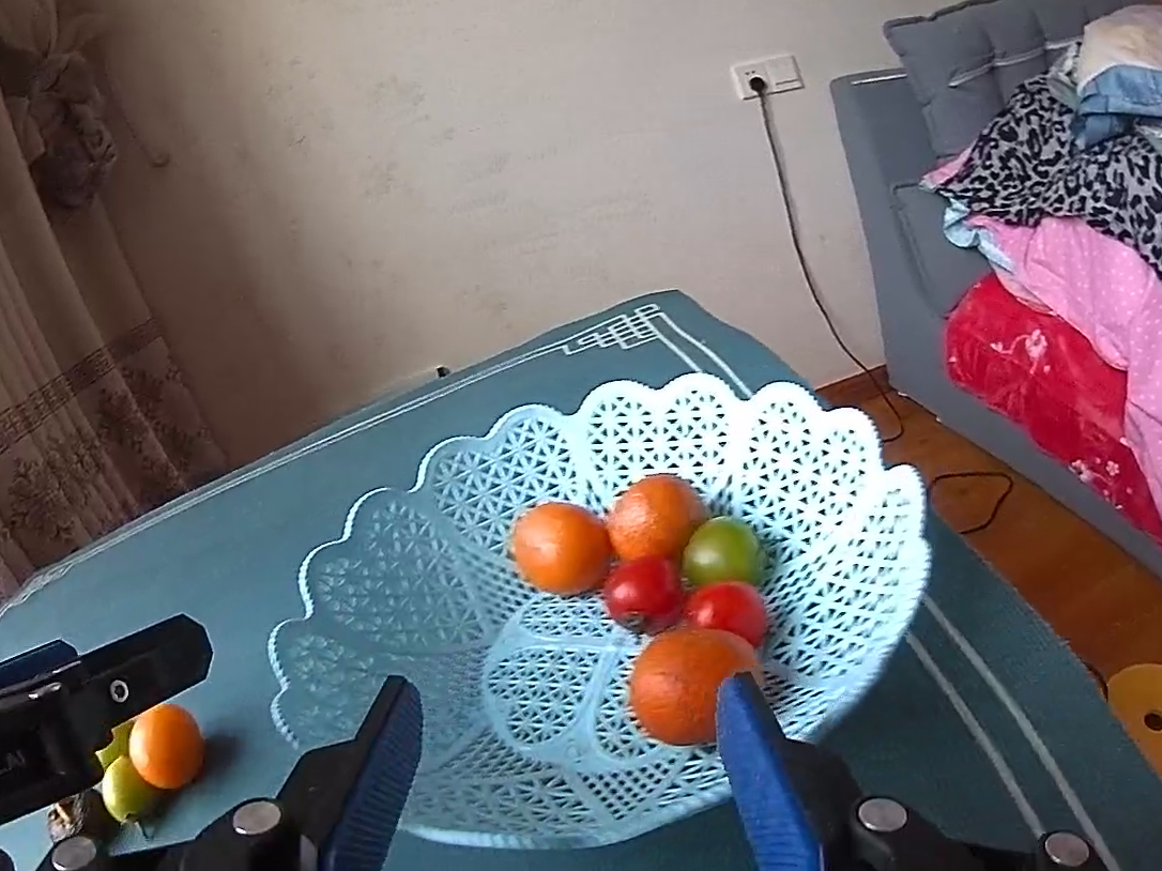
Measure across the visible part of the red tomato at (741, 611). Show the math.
Real span ≈ 2.7 cm
Opposite edges: (692, 595), (769, 621)
Apparent span = √((769 - 692)² + (621 - 595)²) = 81 px
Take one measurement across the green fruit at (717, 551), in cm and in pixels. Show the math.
Real span ≈ 2.8 cm
Opposite edges: (684, 553), (763, 550)
Apparent span = √((763 - 684)² + (553 - 550)²) = 79 px
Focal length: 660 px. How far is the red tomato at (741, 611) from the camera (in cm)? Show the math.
Depth = focal length · real span / apparent span = 660 · 2.7 / 81 = 22.0 cm
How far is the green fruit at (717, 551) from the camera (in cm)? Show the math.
Depth = focal length · real span / apparent span = 660 · 2.8 / 79 = 23.4 cm
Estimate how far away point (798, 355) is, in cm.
163.1
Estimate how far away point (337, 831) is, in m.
0.08
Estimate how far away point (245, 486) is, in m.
0.54
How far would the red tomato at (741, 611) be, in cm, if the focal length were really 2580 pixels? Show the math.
Depth = focal length · real span / apparent span = 2580 · 2.7 / 81 = 86.0 cm
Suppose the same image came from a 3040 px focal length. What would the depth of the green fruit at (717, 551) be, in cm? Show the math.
Depth = focal length · real span / apparent span = 3040 · 2.8 / 79 = 107.7 cm
